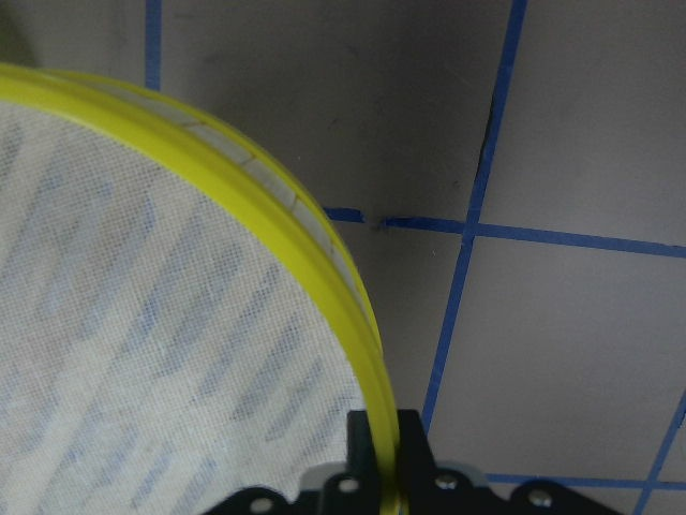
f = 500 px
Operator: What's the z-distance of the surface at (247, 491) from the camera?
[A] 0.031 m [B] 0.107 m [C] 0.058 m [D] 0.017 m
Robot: B
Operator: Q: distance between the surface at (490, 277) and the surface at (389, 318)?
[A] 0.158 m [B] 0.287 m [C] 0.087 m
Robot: C
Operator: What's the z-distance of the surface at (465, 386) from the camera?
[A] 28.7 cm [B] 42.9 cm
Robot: B
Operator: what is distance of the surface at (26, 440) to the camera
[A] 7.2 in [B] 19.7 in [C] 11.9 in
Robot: A
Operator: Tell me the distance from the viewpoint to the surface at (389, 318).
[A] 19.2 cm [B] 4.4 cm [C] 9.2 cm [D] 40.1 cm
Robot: D
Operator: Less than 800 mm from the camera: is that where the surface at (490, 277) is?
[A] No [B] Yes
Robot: B
